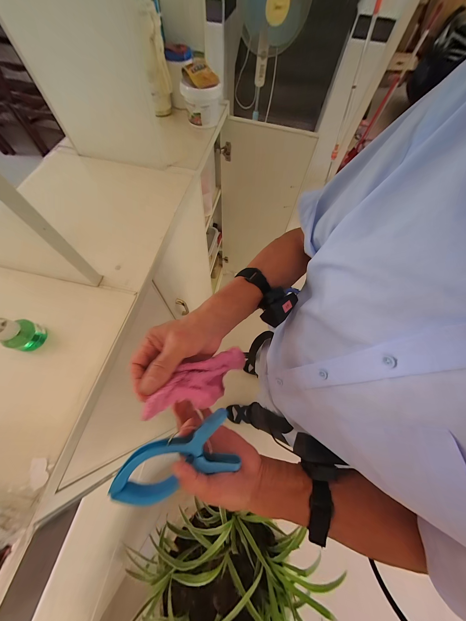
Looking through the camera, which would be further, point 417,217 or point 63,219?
point 63,219

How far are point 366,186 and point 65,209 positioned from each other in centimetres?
74.5

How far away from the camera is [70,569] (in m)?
0.476

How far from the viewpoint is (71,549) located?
49.8cm

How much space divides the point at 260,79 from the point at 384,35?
2.934ft

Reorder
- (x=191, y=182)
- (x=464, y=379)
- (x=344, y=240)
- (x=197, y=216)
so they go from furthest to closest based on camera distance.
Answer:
(x=197, y=216), (x=191, y=182), (x=344, y=240), (x=464, y=379)

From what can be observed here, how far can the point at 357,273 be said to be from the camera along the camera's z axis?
0.658ft

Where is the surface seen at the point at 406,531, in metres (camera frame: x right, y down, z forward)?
(0.194, 0.248, 0.226)

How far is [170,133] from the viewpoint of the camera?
68.5 centimetres

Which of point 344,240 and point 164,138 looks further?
point 164,138

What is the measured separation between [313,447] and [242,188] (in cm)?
106.1

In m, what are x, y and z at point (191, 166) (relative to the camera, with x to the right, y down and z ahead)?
(-0.163, -0.567, 0.794)

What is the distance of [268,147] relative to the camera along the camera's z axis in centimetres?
76.3

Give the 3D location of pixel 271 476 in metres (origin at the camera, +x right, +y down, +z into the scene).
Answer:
(0.051, 0.221, 0.270)

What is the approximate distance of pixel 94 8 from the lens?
1.464 ft

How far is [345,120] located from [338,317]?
6.954 feet

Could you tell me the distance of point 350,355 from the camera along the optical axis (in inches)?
8.43

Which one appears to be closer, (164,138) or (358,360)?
(358,360)

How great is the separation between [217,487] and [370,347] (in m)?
0.232

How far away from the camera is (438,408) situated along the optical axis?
0.146 meters

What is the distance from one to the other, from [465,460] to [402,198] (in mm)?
205

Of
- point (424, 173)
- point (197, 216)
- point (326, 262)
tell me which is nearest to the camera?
point (424, 173)

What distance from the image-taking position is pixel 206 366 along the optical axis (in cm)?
25.6
